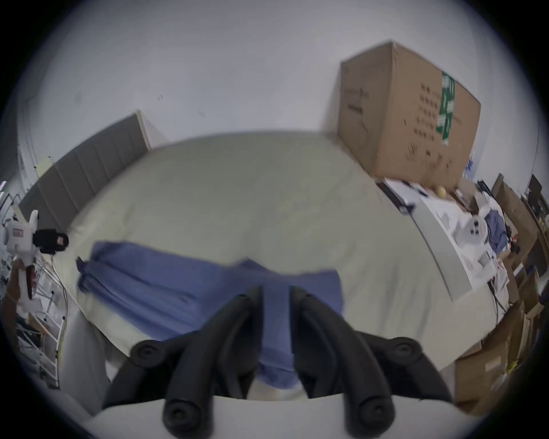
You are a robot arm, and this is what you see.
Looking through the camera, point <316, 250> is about 11.9 inches away.
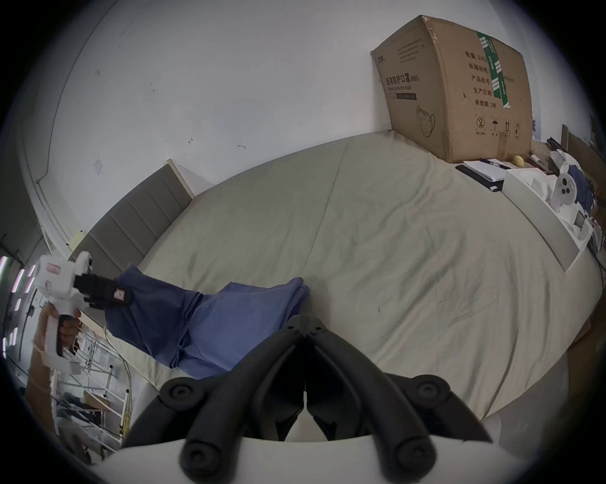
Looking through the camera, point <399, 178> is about 16.6 inches away.
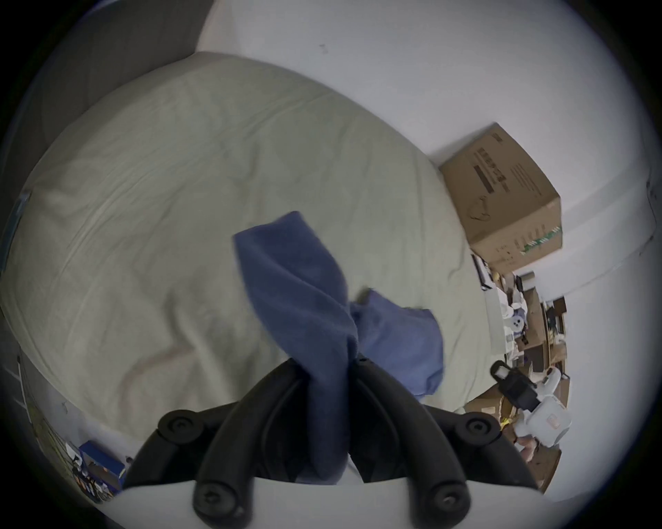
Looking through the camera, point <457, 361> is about 15.8 inches away.
